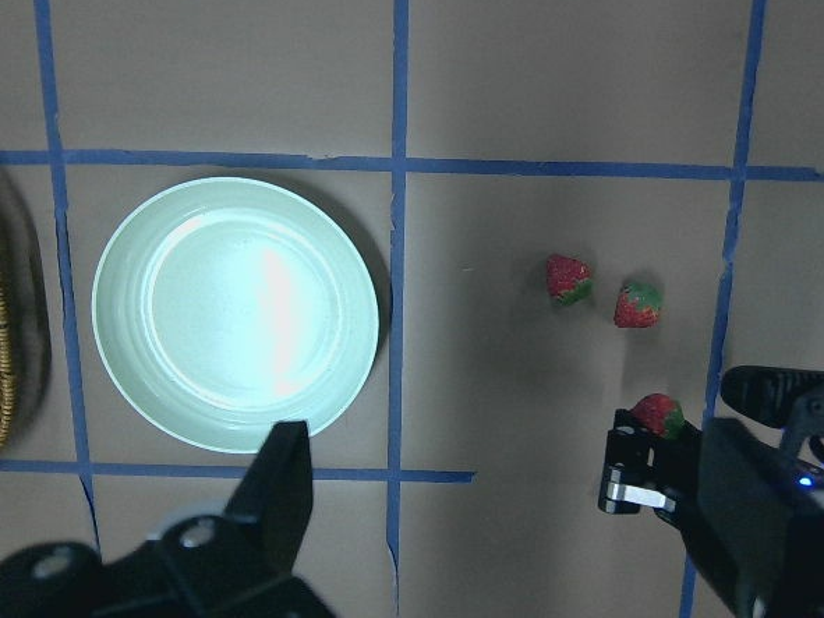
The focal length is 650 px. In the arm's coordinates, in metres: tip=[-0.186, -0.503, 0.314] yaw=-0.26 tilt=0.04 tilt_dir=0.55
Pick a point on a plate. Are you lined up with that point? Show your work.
Plate: at (237, 307)
Going straight down, the gripper lands at: (472, 257)
Gap right in the picture ≈ -0.170 m
Gap up in the picture ≈ -0.033 m
Picture right, in the arm's axes = (cos(yaw), sin(yaw)) = (cos(-0.26), sin(-0.26)) = (0.966, -0.257)
Picture up, in the arm's axes = (-sin(yaw), cos(yaw)) = (0.257, 0.966)
Move = gap right × picture right + gap up × picture up = -0.170 × (0.966, -0.257) + (-0.033) × (0.257, 0.966) = (-0.173, 0.012) m
Goal = tip + move = (-0.186, -0.503) + (-0.173, 0.012) = (-0.359, -0.491) m
Length of the move = √((-0.173)² + 0.012²) = 0.173 m
Lined up (within 0.02 m)? 0.173 ≥ 0.02, so no
